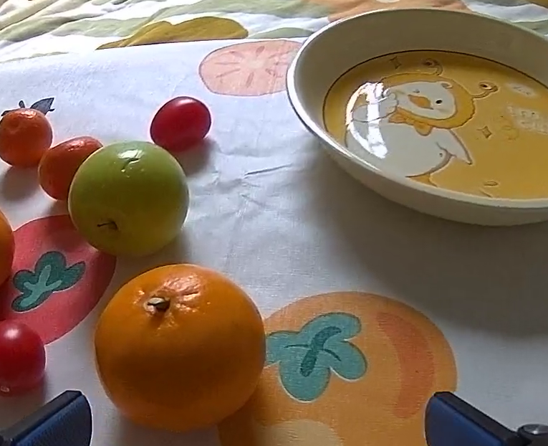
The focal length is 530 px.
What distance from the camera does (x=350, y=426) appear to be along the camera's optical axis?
0.184 m

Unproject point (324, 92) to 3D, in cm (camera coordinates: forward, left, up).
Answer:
(31.1, -3.0, 7.8)

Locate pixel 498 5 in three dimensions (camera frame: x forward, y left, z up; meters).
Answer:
(0.830, -0.395, 0.390)

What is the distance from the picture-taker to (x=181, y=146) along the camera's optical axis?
295mm

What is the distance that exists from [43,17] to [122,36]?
0.757 ft

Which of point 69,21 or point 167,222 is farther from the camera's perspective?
point 69,21

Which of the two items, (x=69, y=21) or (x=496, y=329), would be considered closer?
(x=496, y=329)

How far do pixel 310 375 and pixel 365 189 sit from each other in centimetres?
10.6

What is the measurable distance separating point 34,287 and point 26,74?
0.237 metres

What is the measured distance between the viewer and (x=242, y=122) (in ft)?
1.038

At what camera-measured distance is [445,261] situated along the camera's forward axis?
0.767 ft

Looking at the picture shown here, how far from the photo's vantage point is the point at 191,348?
0.164 metres

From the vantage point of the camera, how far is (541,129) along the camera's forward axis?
0.946 ft

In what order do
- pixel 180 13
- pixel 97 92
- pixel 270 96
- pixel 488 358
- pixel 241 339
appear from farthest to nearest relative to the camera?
pixel 180 13 → pixel 97 92 → pixel 270 96 → pixel 488 358 → pixel 241 339

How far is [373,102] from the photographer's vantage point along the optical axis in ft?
1.025

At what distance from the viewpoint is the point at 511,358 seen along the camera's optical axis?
0.197 meters

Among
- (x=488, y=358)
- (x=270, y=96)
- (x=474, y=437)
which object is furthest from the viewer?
(x=270, y=96)

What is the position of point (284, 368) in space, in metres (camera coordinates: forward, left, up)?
(0.203, -0.004, -0.057)

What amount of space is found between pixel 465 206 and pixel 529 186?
69mm

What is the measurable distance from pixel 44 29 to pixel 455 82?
84.7cm

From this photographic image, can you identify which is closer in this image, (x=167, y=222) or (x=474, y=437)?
(x=474, y=437)

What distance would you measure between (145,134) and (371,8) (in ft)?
2.021

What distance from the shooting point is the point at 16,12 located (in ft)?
3.128
